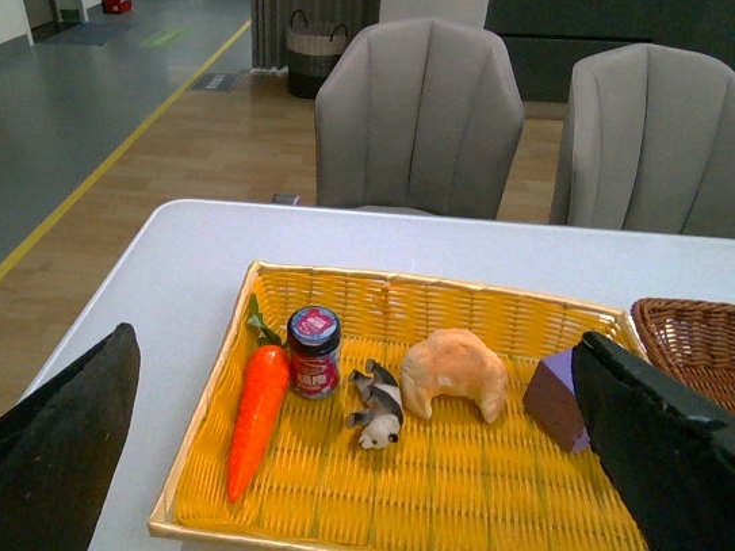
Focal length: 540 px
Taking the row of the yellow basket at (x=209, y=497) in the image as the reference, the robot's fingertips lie above it.
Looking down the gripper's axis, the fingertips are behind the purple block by 24.9 centimeters.
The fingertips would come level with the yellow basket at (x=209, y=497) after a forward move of 16.9 centimeters.
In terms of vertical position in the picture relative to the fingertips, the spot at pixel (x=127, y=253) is further up.
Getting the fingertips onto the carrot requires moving 4.4 centimeters left, 29.0 centimeters down and 23.6 centimeters forward.
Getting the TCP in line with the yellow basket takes 7.6 centimeters left and 29.7 centimeters down.
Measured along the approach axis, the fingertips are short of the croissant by 27.2 centimeters.
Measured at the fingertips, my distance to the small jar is 36.1 centimeters.
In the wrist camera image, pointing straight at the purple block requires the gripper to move down.
